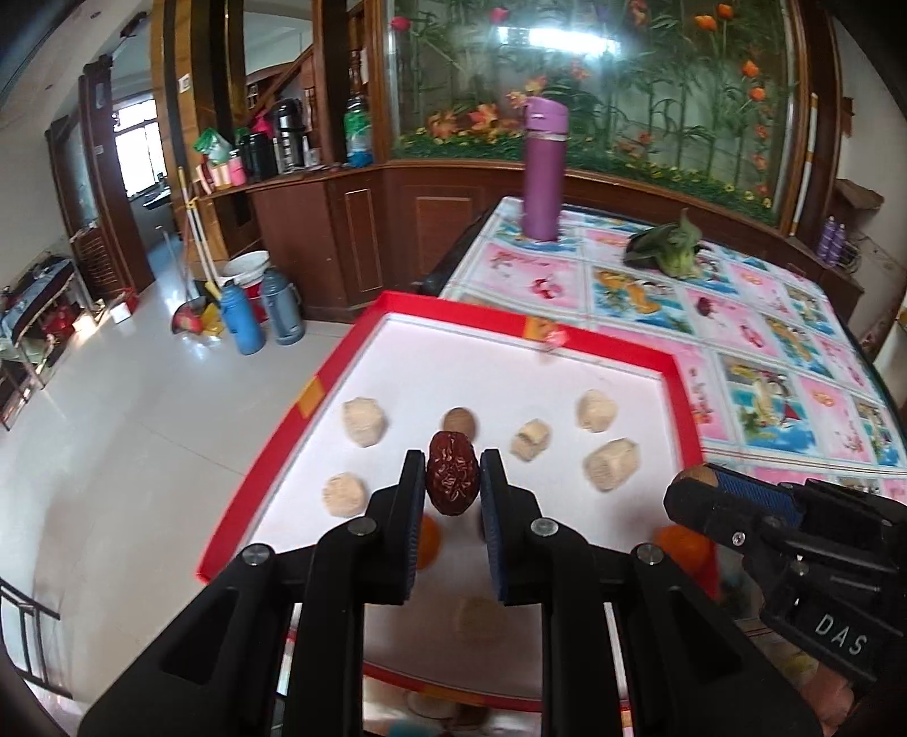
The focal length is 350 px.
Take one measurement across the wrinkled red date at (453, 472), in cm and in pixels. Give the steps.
True span ≈ 3.0 cm
Edge pixels: (450, 516), (457, 431)
Apparent span = √((457 − 450)² + (516 − 431)²) = 85 px
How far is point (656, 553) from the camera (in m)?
0.063
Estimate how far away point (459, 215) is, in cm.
128.7
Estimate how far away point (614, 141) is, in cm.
101.0
